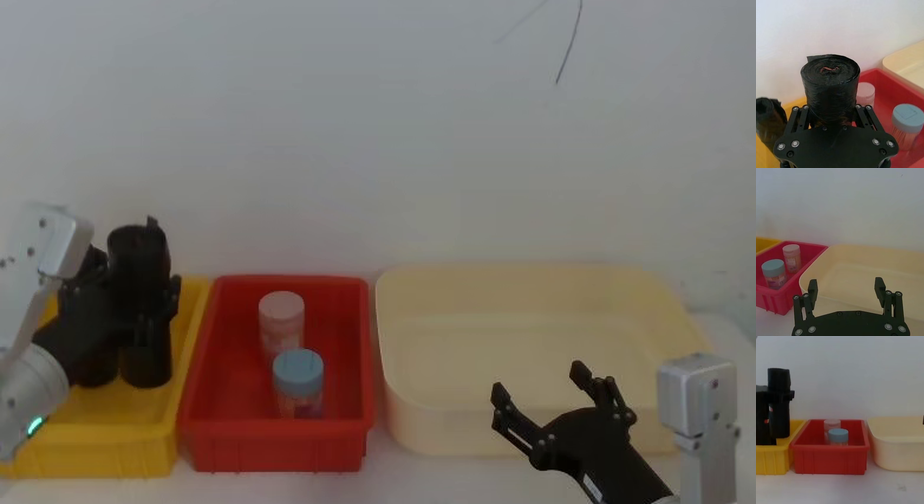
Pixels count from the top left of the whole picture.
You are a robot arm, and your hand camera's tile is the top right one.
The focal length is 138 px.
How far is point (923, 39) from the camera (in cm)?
53.1
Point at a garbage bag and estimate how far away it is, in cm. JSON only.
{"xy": [830, 84], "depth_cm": 11.2}
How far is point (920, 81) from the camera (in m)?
0.46
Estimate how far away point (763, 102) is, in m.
0.20
